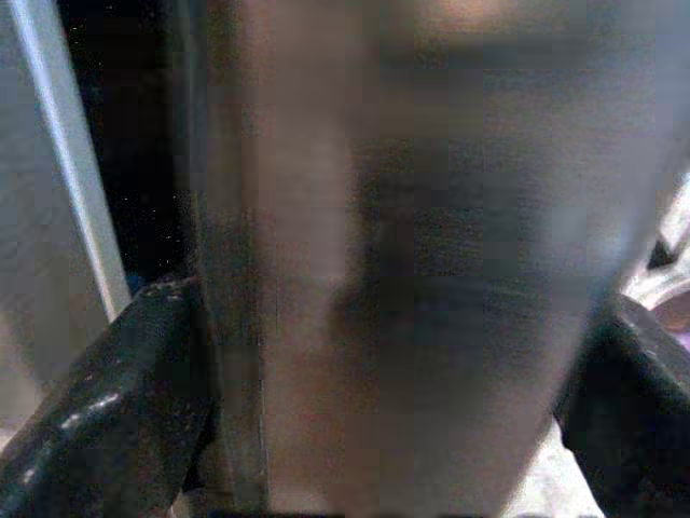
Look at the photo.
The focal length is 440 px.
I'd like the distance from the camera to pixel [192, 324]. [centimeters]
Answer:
6.8 cm
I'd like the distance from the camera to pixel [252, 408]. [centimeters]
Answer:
7.4 cm
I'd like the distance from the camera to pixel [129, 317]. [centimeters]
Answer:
6.6 cm
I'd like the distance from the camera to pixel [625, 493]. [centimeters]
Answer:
6.4 cm
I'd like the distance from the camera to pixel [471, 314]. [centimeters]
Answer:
6.2 cm
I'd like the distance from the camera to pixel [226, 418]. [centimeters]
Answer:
7.6 cm
